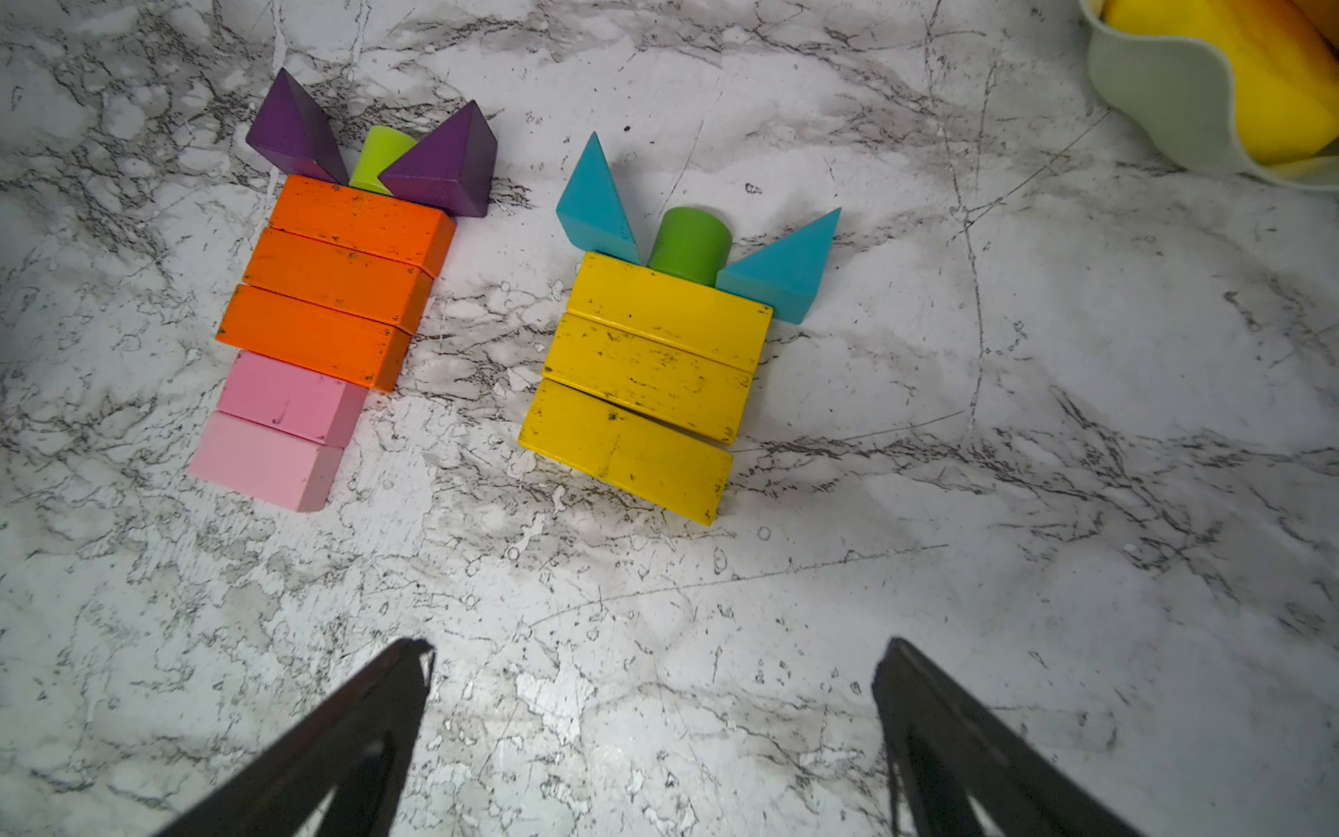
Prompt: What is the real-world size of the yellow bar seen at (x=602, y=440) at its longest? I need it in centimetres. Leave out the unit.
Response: 9.0

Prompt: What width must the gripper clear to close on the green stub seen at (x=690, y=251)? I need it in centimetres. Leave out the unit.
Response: 3.4

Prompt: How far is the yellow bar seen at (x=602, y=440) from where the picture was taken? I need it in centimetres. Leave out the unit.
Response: 20.3

